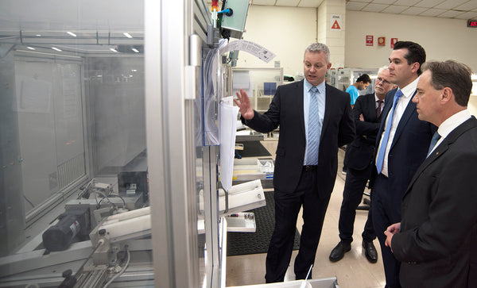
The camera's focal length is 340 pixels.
### So is the white dress shirt at (397, 119) further from the camera than 15 feet, would you say? Answer yes or no.
no

### Tell me if the man wearing eyeglasses at (361, 167) is nearer to the camera than 20 feet. Answer yes or no.
yes

### How much distance separates the camera from the black rubber mat at (259, 235) in feet?
9.5

### Along the viewing direction, how far away is the light blue dress shirt at (308, 103) in feet?
6.8

### how far is the light blue dress shirt at (308, 103) from the spot at (157, 232) in real life
Report lengths in feet.
4.7

### Tell me if the spot at (157, 232) is beyond 6.5 feet from the camera. Answer yes or no.
no

